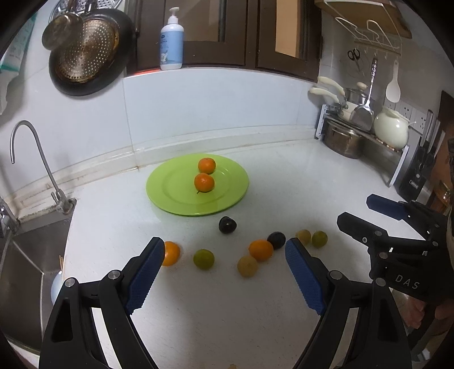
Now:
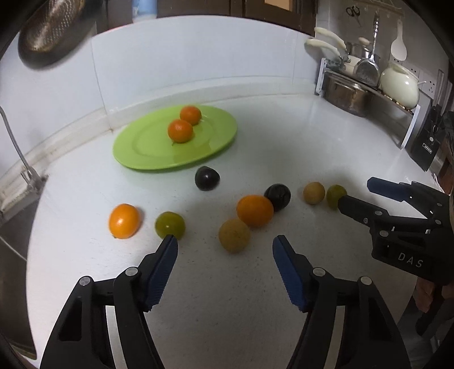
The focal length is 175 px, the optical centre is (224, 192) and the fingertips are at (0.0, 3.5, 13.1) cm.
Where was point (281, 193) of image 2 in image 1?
[279, 238]
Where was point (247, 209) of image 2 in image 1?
[256, 249]
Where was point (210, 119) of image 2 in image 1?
[227, 172]
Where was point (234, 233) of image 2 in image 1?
[248, 265]
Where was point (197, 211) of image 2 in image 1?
[221, 249]
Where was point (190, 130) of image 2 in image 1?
[212, 183]
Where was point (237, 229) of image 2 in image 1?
[250, 262]
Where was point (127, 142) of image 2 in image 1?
[157, 184]
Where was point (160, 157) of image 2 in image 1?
[187, 204]
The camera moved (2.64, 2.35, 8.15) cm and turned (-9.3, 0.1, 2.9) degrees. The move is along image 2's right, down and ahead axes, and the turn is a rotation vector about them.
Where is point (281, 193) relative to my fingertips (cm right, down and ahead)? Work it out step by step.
In image 1: (279, 238)
Lens distortion: too large to triangulate
Estimated depth ≈ 17.0 cm
Right of the camera ≈ 5.7 cm
Down from the camera ≈ 0.1 cm
From the fingertips = (right, down, depth) - fingertips = (5.7, 0.1, 17.0) - (0.0, 3.5, 13.1) = (5.7, -3.4, 3.9) cm
Between the fingers? no
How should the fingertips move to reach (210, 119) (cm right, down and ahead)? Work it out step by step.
In image 1: (227, 172)
Lens distortion: too large to triangulate
Estimated depth ≈ 31.1 cm
Right of the camera ≈ -2.7 cm
Down from the camera ≈ -13.9 cm
From the fingertips = (right, down, depth) - fingertips = (-2.7, -13.9, 31.1) - (0.0, 3.5, 13.1) = (-2.7, -17.4, 18.0) cm
Between the fingers? no
